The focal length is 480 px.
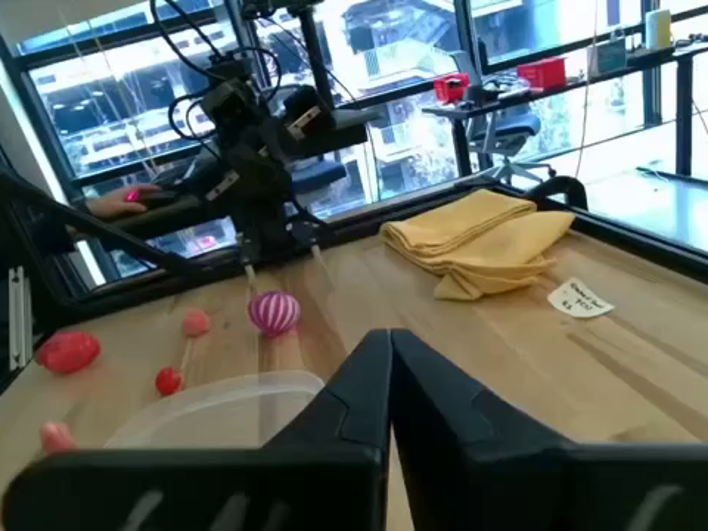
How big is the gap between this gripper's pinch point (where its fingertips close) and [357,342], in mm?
368

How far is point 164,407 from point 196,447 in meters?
0.082

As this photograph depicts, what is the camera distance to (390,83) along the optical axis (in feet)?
11.758

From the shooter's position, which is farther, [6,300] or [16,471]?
[6,300]

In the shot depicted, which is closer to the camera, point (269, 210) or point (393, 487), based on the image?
point (393, 487)

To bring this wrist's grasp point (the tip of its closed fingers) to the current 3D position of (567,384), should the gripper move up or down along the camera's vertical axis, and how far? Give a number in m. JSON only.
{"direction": "down", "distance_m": 0.067}

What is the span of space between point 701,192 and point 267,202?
11.986 feet

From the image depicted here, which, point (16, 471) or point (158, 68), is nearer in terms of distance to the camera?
point (16, 471)

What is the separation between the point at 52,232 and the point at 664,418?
30.34 inches

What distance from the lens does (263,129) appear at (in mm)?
562

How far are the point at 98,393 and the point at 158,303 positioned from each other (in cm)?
22.7

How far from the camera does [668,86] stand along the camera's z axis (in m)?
3.856

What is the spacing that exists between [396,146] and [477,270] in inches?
130.43

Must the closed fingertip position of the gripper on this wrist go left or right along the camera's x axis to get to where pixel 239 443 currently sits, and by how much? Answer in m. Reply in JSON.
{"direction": "left", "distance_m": 0.099}

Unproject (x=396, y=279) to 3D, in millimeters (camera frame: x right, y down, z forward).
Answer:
(51, 17, 590)

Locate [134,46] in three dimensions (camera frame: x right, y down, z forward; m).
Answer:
(-1.466, -1.464, 3.162)

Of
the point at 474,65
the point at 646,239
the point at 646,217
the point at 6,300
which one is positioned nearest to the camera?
the point at 646,239

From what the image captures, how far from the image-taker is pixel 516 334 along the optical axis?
1.391ft

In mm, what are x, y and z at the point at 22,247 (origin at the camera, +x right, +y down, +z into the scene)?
(-463, -26, 656)

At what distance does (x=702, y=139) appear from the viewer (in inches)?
154.46

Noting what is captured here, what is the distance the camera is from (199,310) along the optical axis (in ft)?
1.910

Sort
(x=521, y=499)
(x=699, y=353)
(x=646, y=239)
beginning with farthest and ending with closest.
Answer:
(x=646, y=239) > (x=699, y=353) > (x=521, y=499)

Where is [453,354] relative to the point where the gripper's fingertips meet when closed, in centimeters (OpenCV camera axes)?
(7.8, 5.8, 30.8)

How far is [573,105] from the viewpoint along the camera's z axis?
12.906ft

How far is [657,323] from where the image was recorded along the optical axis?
38.9cm

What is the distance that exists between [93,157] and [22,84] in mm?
597

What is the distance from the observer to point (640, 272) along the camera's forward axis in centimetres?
46.7
